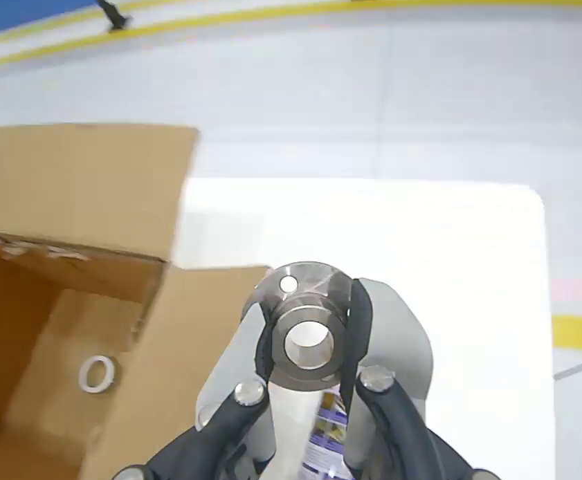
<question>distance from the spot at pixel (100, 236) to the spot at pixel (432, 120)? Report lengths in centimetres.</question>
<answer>~133.9 centimetres</answer>
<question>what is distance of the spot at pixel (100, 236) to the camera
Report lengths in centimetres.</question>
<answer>~32.6 centimetres</answer>
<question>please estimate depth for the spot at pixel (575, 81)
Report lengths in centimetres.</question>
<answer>~129.5 centimetres</answer>
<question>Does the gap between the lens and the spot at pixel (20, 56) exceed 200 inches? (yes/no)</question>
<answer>no</answer>
